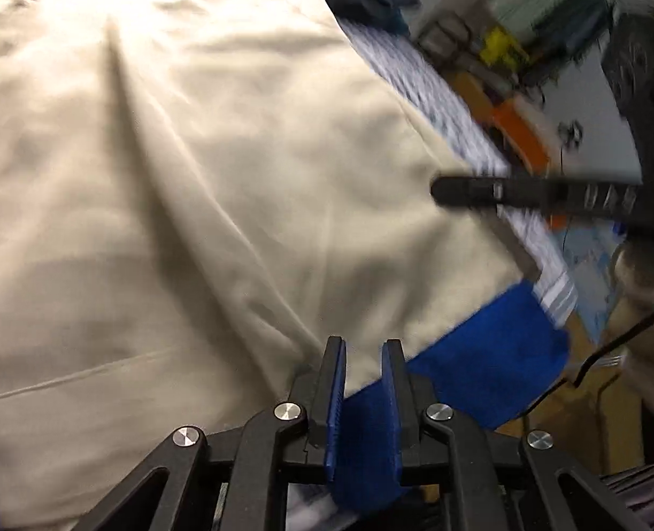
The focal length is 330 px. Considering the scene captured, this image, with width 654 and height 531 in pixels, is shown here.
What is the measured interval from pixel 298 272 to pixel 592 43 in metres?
2.912

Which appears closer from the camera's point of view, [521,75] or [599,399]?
[599,399]

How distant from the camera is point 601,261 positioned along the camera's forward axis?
185.7cm

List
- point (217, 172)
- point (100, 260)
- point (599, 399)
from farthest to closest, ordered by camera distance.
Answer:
1. point (599, 399)
2. point (217, 172)
3. point (100, 260)

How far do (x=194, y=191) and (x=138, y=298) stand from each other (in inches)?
2.18

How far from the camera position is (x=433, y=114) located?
0.399m

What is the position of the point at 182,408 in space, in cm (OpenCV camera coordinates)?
(-5.8, 5.5, 11.2)

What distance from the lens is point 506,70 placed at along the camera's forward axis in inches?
74.92

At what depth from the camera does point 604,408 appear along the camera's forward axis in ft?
3.359

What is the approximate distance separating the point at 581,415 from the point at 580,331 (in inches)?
17.75

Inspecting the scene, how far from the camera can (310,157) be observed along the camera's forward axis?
0.200 m

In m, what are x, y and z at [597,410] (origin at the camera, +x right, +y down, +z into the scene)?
(1.245, 0.688, 1.044)

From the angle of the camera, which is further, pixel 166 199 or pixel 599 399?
pixel 599 399

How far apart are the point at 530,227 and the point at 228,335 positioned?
1.341ft

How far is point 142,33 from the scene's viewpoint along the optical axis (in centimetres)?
18.6

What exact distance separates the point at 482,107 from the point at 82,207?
84.43 inches

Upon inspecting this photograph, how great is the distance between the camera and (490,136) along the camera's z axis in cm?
172.4

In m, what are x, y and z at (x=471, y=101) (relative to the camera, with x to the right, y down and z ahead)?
(0.892, -1.045, 1.762)

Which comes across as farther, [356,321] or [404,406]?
[356,321]

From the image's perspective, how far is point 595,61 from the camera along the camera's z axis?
6.034 feet

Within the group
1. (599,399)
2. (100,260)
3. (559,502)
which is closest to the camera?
(559,502)

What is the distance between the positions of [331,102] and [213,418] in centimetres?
22.3

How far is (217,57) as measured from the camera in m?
0.208
